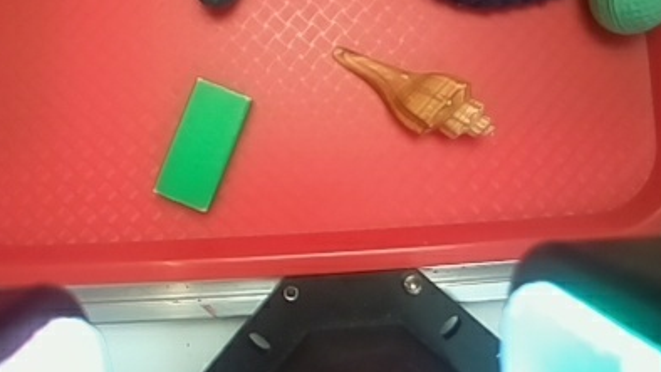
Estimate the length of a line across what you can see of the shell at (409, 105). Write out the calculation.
Physical span ~ 2.6 cm
Edge pixels: (404, 126), (418, 74)
Span in the image = sqrt((418 - 404)**2 + (126 - 74)**2) = 54 px
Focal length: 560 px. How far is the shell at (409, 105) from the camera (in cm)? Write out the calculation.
Distance from the camera = focal length * physical span / span in the image = 560 * 2.6 / 54 = 27.0 cm
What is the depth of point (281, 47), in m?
0.285
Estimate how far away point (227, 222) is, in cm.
28.0
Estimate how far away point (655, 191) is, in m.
0.276
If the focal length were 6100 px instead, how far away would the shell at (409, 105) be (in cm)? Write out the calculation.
Distance from the camera = focal length * physical span / span in the image = 6100 * 2.6 / 54 = 293.7 cm
